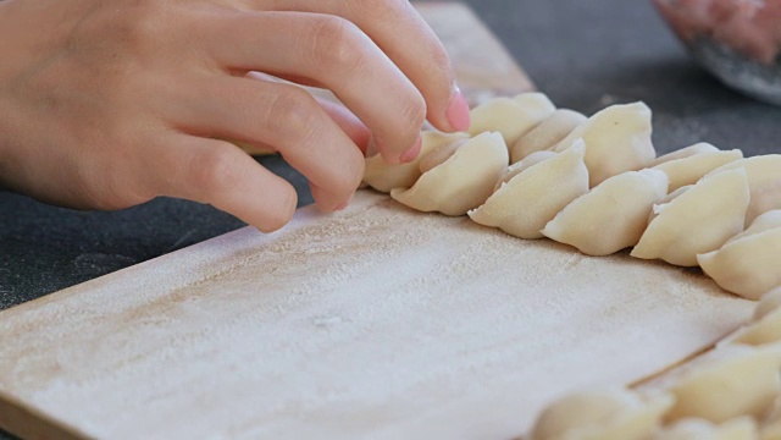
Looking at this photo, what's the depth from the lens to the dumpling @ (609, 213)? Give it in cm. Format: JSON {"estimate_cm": 56.9}
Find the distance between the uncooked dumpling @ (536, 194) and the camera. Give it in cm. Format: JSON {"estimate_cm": 58.3}
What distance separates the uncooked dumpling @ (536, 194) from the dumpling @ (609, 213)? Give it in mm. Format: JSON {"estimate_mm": 29}
